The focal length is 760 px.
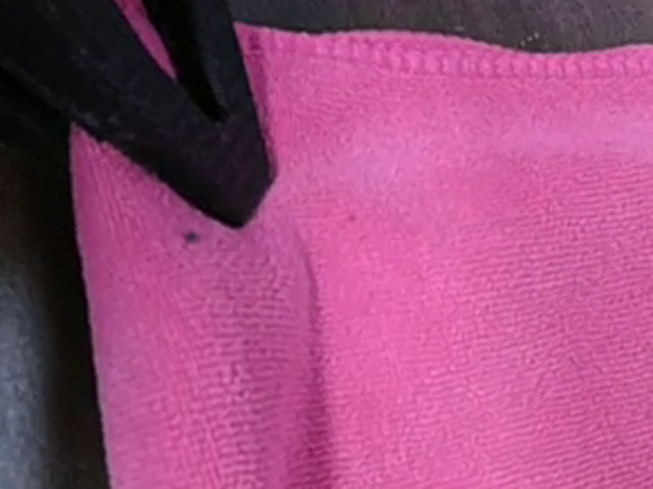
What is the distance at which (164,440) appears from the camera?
0.312 ft

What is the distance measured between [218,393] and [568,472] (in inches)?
2.65

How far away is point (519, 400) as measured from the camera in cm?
13.1

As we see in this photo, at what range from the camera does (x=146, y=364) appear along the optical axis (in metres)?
0.10

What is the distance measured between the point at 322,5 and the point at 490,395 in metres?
0.10

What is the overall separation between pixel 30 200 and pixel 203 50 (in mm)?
58

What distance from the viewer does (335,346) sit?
130 mm

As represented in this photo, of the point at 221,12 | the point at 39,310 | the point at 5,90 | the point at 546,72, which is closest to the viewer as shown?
the point at 5,90

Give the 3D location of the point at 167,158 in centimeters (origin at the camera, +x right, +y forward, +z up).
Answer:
(-2.2, 10.3, 1.2)

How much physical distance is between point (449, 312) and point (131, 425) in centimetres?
6.3

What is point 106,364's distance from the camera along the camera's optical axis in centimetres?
10.1

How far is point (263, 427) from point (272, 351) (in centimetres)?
1.2

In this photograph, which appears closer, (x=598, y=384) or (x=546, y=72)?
(x=598, y=384)

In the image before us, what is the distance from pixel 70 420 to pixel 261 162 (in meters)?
0.06

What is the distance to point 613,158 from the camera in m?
0.15

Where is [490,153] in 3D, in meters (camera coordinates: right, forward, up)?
(0.033, 0.149, 0.018)

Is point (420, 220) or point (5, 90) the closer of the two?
point (5, 90)

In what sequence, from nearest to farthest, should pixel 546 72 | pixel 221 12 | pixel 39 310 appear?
pixel 221 12, pixel 39 310, pixel 546 72

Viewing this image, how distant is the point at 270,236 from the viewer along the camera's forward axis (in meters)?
0.12

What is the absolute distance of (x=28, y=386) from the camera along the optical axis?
0.13 meters

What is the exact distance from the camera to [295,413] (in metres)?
0.12

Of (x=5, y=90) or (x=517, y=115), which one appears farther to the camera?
(x=517, y=115)

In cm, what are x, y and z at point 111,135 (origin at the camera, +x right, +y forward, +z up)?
(-2.8, 9.8, 1.5)
